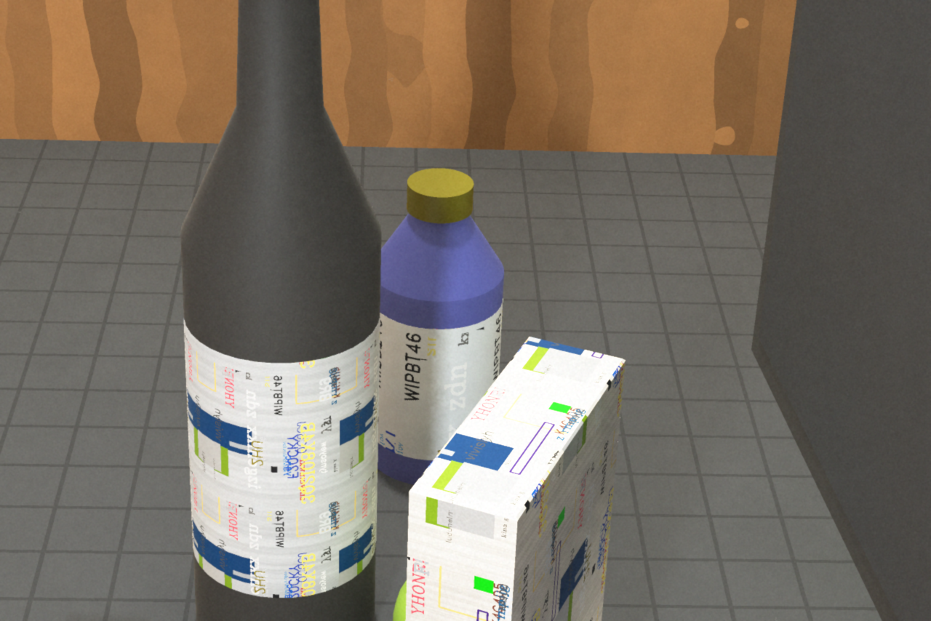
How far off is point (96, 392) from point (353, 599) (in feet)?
0.80

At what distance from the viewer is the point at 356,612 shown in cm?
79.4

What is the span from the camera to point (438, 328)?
86.7cm

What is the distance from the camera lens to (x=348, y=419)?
74.1cm

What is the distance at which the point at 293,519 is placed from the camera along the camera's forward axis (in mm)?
751

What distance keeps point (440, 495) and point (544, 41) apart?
26.41 inches

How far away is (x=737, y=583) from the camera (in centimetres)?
85.4

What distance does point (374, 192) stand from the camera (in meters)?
1.18

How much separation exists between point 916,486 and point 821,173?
0.14 metres

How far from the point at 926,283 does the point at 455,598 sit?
17.3 centimetres

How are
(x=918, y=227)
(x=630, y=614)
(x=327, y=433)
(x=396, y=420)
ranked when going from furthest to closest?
1. (x=396, y=420)
2. (x=630, y=614)
3. (x=327, y=433)
4. (x=918, y=227)

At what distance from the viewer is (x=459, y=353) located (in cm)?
87.6

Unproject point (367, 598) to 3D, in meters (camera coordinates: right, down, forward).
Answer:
(-0.041, 0.120, 0.800)

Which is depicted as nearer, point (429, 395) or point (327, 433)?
point (327, 433)

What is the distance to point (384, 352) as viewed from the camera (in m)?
0.89

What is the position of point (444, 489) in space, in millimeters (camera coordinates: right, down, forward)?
(-6, 54, 577)

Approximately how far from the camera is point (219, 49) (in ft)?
3.94

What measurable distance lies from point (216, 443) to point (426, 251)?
16.2 centimetres

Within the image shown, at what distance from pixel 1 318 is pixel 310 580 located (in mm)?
339

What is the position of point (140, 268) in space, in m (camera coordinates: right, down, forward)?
(-0.184, -0.024, 1.084)

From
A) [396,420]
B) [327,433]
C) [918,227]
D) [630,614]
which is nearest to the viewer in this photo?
[918,227]

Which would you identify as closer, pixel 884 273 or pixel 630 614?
pixel 884 273
